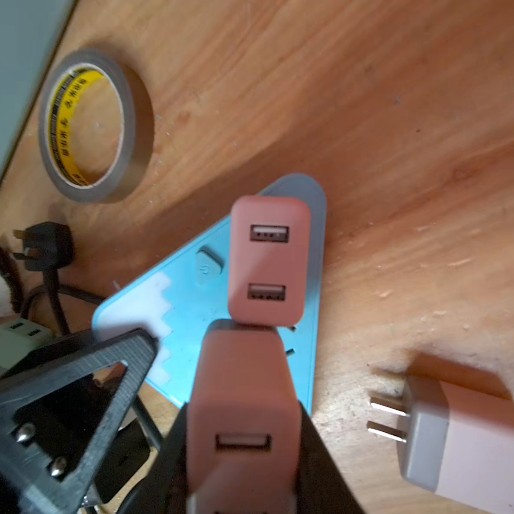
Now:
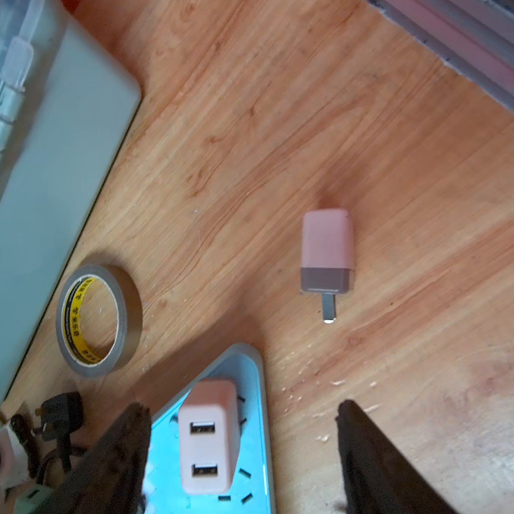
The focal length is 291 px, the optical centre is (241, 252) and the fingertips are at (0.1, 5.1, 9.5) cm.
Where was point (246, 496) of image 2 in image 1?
[289, 350]
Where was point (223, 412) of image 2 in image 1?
[303, 217]
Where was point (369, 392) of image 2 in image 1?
[464, 242]
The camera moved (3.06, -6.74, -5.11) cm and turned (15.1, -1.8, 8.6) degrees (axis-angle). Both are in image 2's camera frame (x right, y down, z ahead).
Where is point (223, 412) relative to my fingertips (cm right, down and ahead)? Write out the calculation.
Match in image 1: (303, 217)
Lens distortion: small, but non-square pixels can throw off triangulation
Estimated depth ≈ 14.8 cm
Right of the camera ≈ -0.9 cm
Down from the camera ≈ 7.6 cm
From the fingertips = (right, down, depth) - fingertips = (-0.9, 7.6, 14.8) - (0.1, 5.1, 9.5) = (-1.0, 2.5, 5.3) cm
Between the fingers? no
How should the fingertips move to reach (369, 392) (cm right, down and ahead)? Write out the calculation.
Match in image 1: (464, 242)
Lens distortion: small
Without the rotation = (464, 242) rotated by (-15.1, 1.8, -8.6) degrees = (483, 285)
Disparity in x = 483 - 369 = 114 px
Pixels from centre = 483 - 241 = 242 px
Depth = (focal length × move right - pixels from centre × move ahead) / disparity = (291 × 3.06 - 242 × (-5.11)) / 114 = (890.46 - (-1236.62)) / 114 = 2127.08 / 114 = 18.7 cm
Right of the camera ≈ 8.2 cm
Down from the camera ≈ 8.4 cm
From the fingertips = (right, down, depth) - fingertips = (8.2, 8.4, 18.7) - (0.1, 5.1, 9.5) = (8.1, 3.3, 9.2) cm
Between the fingers? no
